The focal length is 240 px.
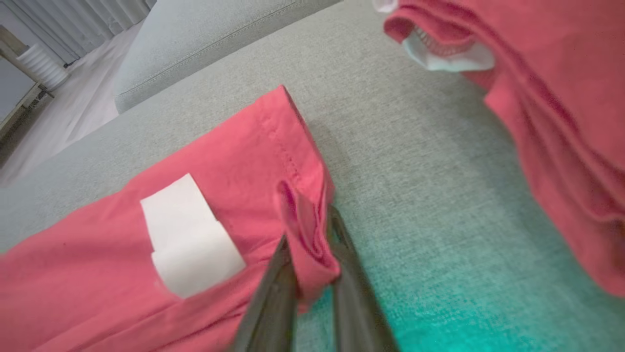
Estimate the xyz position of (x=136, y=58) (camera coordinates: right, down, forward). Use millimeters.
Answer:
(-352, -273, 467)

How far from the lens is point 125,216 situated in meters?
0.118

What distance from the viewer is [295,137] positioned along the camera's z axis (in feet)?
0.345

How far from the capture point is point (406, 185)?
101 mm

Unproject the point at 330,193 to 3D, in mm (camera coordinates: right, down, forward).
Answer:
(8, -1, 101)

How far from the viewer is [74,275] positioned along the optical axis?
0.368 ft

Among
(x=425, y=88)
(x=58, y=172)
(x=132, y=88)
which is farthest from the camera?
(x=132, y=88)

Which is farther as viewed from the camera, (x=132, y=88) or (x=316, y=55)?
(x=132, y=88)

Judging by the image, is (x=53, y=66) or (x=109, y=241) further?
(x=53, y=66)

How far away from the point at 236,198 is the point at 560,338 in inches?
4.68

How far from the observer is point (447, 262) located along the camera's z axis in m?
0.083

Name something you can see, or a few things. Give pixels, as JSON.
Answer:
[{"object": "red cloth", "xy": [307, 234]}]

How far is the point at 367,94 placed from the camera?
0.138 meters

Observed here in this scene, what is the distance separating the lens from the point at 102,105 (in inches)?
59.00

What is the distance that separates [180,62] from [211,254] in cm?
48.1

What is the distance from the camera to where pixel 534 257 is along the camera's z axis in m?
0.076

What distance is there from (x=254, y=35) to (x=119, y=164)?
356 mm

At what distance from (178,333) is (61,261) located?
3.45 inches
